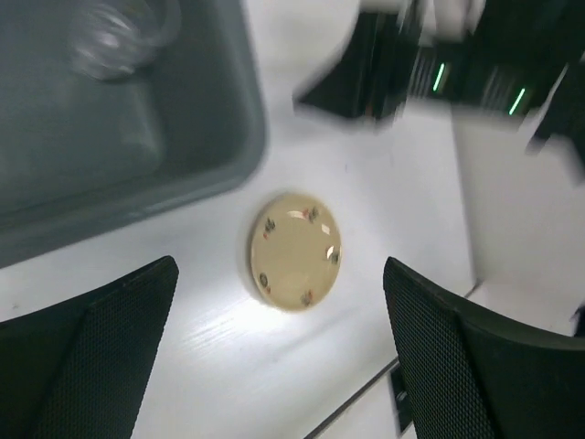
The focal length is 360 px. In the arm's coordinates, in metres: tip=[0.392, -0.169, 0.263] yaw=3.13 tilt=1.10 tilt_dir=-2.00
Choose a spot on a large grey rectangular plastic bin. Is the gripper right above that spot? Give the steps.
Large grey rectangular plastic bin: pixel (101, 155)
Where the gripper would land: (124, 253)
Error right in the picture ≈ -0.026 m
Error up in the picture ≈ 0.090 m
Picture right, in the arm's axes = (cos(yaw), sin(yaw)) = (cos(3.13), sin(3.13)) = (-1.000, 0.012)
Picture up, in the arm's axes = (-sin(yaw), cos(yaw)) = (-0.012, -1.000)
Move = error right × picture right + error up × picture up = -0.026 × (-1.000, 0.012) + 0.090 × (-0.012, -1.000) = (0.025, -0.090) m
Target = tip + move = (0.392, -0.169) + (0.025, -0.090) = (0.417, -0.259) m
Length of the move = √(0.025² + (-0.090)²) = 0.093 m
Lined up (within 0.02 m)? 0.093 ≥ 0.02, so no
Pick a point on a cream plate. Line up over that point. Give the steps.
Cream plate: pixel (295, 256)
Where the gripper would land: (124, 253)
Error right in the picture ≈ 0.214 m
Error up in the picture ≈ -0.004 m
Picture right, in the arm's axes = (cos(yaw), sin(yaw)) = (cos(3.13), sin(3.13)) = (-1.000, 0.012)
Picture up, in the arm's axes = (-sin(yaw), cos(yaw)) = (-0.012, -1.000)
Move = error right × picture right + error up × picture up = 0.214 × (-1.000, 0.012) + (-0.004) × (-0.012, -1.000) = (-0.214, 0.007) m
Target = tip + move = (0.392, -0.169) + (-0.214, 0.007) = (0.178, -0.162) m
Length of the move = √((-0.214)² + 0.007²) = 0.214 m
Lined up to begin with (within 0.02 m)? 0.214 ≥ 0.02, so no
